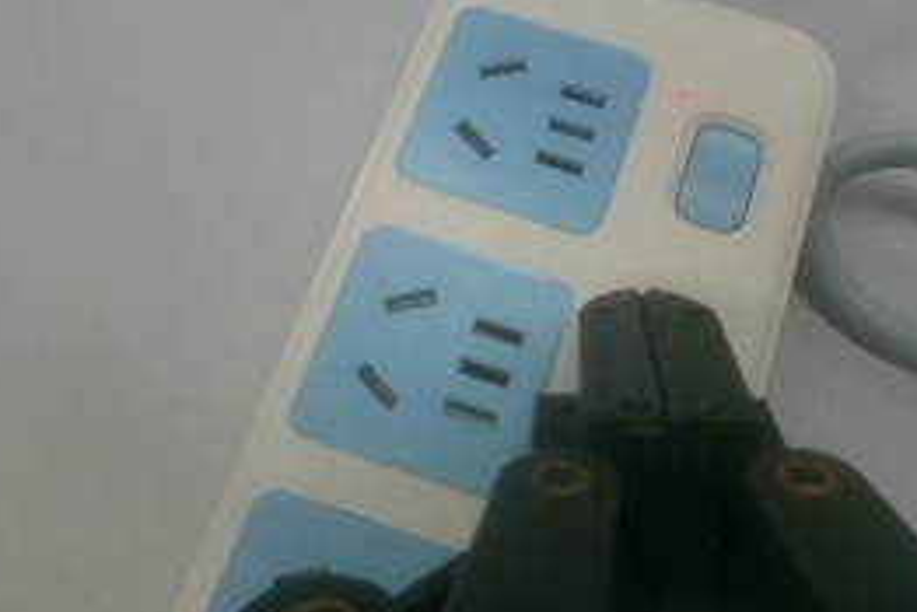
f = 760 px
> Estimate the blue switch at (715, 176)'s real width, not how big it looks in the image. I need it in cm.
1.1
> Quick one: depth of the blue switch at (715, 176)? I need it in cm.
12.3
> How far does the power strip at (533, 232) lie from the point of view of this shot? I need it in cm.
11.9
